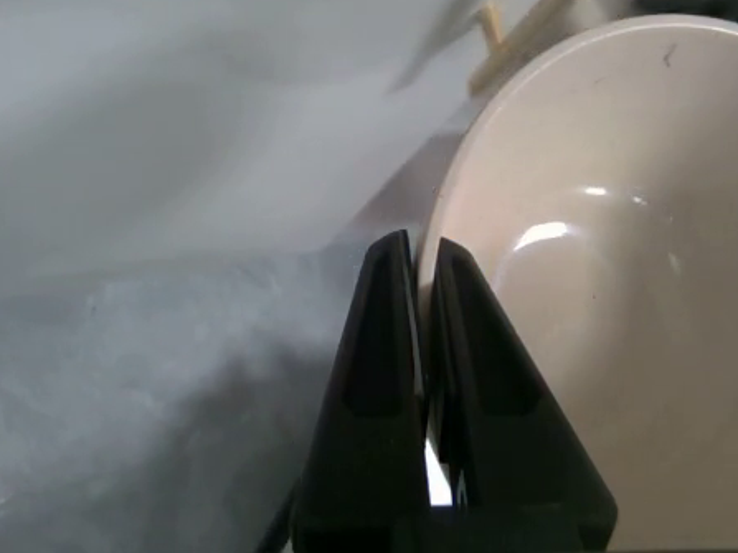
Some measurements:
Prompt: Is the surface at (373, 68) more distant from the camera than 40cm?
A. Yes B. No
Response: B

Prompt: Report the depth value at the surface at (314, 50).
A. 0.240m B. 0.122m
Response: A

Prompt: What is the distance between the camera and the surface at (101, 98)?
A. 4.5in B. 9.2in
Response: B

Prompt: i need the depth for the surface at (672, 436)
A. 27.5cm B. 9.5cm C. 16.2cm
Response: C

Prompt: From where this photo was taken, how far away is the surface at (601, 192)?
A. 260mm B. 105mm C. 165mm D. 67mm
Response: C

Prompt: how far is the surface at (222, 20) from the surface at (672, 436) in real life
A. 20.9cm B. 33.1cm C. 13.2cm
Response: A

